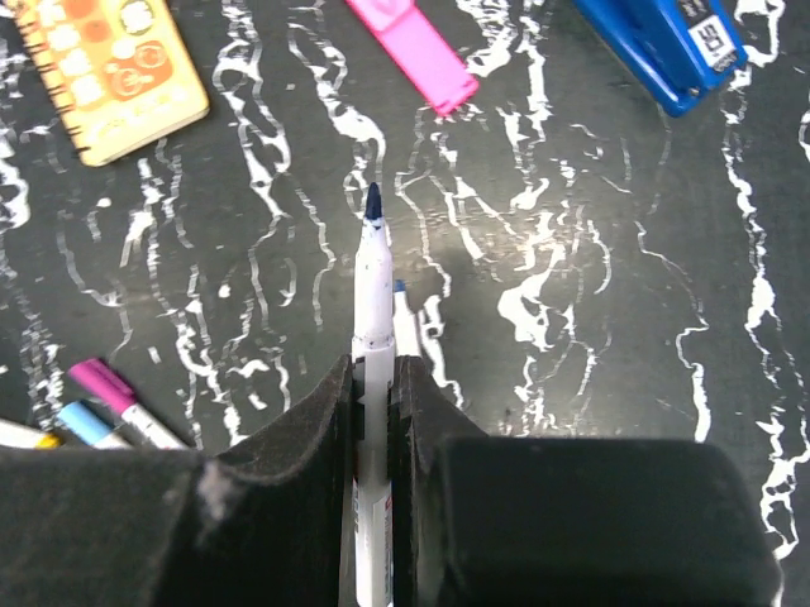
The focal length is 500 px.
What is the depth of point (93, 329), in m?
0.300
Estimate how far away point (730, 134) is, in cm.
26.0
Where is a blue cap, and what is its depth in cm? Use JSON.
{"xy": [80, 420], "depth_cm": 29.6}
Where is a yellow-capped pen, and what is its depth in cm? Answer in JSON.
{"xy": [15, 435], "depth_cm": 30.2}
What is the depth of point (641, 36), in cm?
25.0
